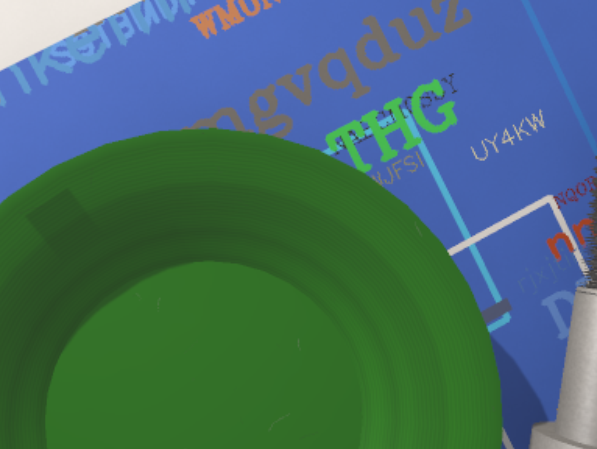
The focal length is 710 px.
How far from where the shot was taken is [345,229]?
0.187 metres

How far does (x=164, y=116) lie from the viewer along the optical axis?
193 mm

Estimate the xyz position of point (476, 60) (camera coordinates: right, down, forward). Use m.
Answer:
(0.051, -0.047, 0.207)

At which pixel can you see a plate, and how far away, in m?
(206, 388), 0.191 m

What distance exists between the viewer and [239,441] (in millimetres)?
192

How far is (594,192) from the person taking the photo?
0.661ft

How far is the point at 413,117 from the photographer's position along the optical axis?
0.204 metres

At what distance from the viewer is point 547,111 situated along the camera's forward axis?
0.211 metres

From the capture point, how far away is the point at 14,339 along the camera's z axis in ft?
0.580

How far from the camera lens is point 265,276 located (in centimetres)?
19.3

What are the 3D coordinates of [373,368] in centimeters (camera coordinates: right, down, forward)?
(2.1, 4.0, 19.6)
